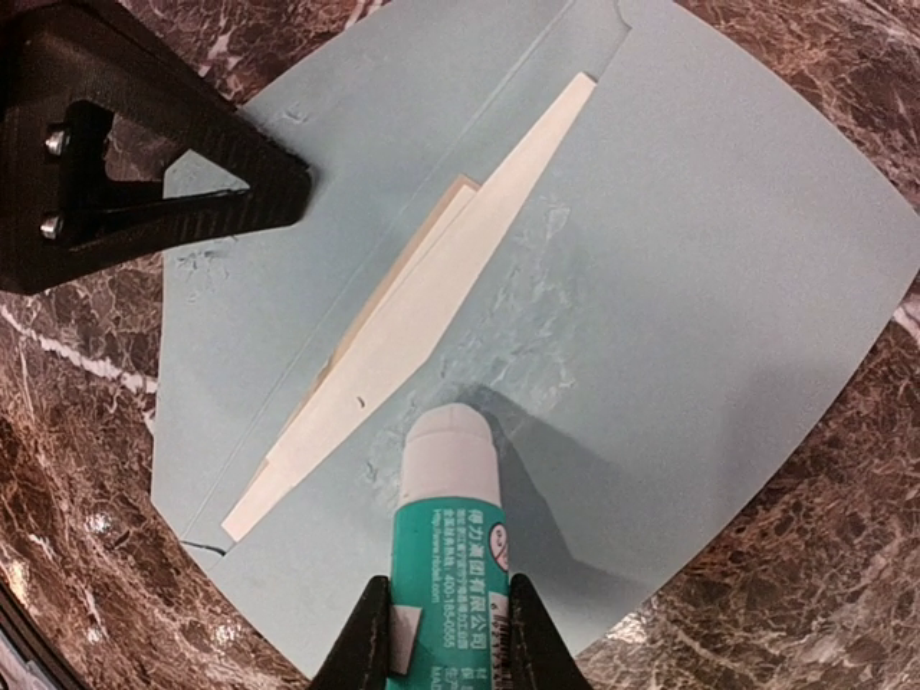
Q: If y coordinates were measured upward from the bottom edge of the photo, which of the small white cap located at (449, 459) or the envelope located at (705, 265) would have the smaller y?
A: The small white cap.
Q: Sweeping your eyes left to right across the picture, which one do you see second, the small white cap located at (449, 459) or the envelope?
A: The envelope.
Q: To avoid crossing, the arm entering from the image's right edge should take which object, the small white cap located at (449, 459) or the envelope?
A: The envelope.
